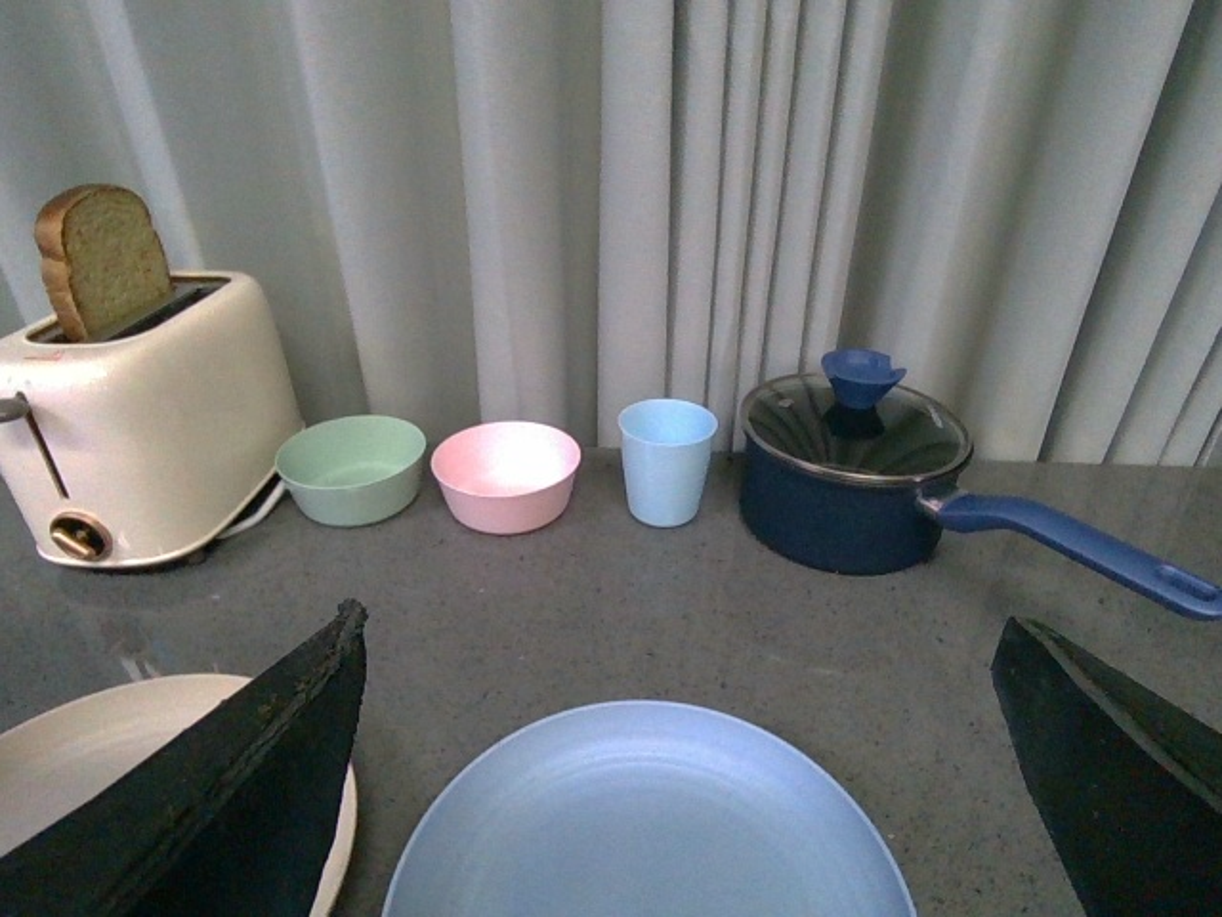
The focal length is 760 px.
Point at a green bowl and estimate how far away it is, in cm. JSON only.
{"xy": [350, 469], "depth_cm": 65.4}
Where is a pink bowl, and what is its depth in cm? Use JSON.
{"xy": [506, 472], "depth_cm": 64.4}
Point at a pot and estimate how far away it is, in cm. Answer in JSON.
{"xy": [854, 457], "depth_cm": 52.1}
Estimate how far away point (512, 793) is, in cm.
37.5
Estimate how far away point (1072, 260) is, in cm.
59.7
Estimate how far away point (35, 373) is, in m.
0.46
